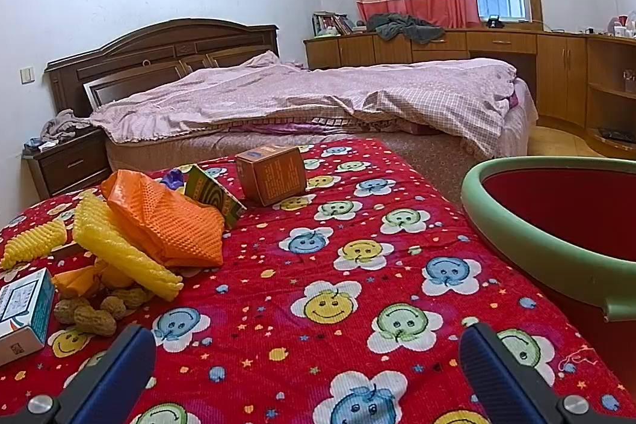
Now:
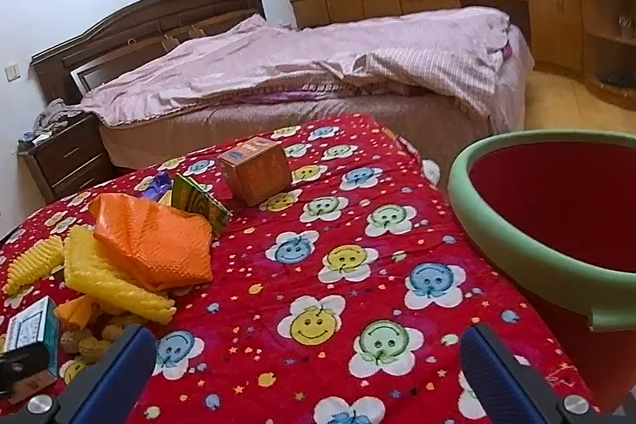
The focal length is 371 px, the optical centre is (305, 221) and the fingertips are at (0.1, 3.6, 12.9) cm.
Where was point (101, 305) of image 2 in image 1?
[104, 275]
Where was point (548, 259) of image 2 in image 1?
[563, 250]
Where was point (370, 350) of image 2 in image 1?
[389, 329]
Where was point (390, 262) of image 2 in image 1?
[406, 255]
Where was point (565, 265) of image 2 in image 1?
[580, 255]
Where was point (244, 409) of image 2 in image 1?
[252, 382]
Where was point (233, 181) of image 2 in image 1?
[248, 180]
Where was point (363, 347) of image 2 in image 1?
[382, 327]
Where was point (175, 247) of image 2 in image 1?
[189, 227]
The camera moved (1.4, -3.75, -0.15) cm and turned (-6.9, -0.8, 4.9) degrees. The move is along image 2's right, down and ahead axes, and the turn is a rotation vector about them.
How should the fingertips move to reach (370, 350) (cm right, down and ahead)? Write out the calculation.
In image 1: (389, 329)
Lens distortion: small
With the camera's turn undone = (389, 329) rotated by (6.9, 0.8, -4.9) degrees = (399, 275)
Disparity in y = 275 - 350 = -75 px
Pixels from centre = 275 - 221 = 54 px
Depth = (focal length · move down - pixels from centre · move ahead) / disparity = (371 · (-3.75) - 54 · (-0.15)) / (-75) = (-1391.25 - (-8.1)) / (-75) = -1383.15 / (-75) = 18.4 cm
Right of the camera ≈ 3.4 cm
Down from the camera ≈ 6.8 cm
Offset = (right, down, depth) - fingertips = (3.4, 6.8, 18.4) - (0.1, 3.6, 12.9) = (3.3, 3.2, 5.5) cm
Is that point where the fingertips would close? no
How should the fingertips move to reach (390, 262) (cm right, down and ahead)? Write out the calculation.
In image 1: (406, 255)
Lens distortion: small
With the camera's turn undone = (406, 255) rotated by (6.9, 0.8, -4.9) degrees = (412, 201)
Disparity in y = 201 - 262 = -61 px
Pixels from centre = 201 - 221 = -20 px
Depth = (focal length · move down - pixels from centre · move ahead) / disparity = (371 · (-3.75) - (-20) · (-0.15)) / (-61) = (-1391.25 - 3) / (-61) = -1394.25 / (-61) = 22.9 cm
Right of the camera ≈ 5.4 cm
Down from the camera ≈ 2.6 cm
Offset = (right, down, depth) - fingertips = (5.4, 2.6, 22.9) - (0.1, 3.6, 12.9) = (5.3, -1.0, 10.0) cm
Is that point where the fingertips would close? no
